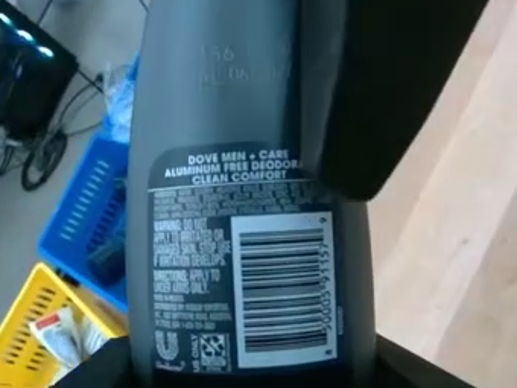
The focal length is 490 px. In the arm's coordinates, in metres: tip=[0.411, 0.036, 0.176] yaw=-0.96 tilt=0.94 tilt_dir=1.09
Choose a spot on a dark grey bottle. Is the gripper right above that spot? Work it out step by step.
Dark grey bottle: at (256, 273)
Going straight down, the gripper lands at: (250, 347)
Offset right in the picture ≈ 0.018 m
Offset up in the picture ≈ 0.002 m
Picture right, in the arm's axes = (cos(yaw), sin(yaw)) = (cos(-0.96), sin(-0.96)) = (0.574, -0.819)
Picture up, in the arm's axes = (-sin(yaw), cos(yaw)) = (0.819, 0.574)
Move = offset right × picture right + offset up × picture up = 0.018 × (0.574, -0.819) + 0.002 × (0.819, 0.574) = (0.012, -0.014) m
Goal = tip + move = (0.411, 0.036) + (0.012, -0.014) = (0.423, 0.022) m
Length of the move = √(0.012² + (-0.014)²) = 0.018 m
Lined up (within 0.02 m)? 0.018 < 0.02, so yes
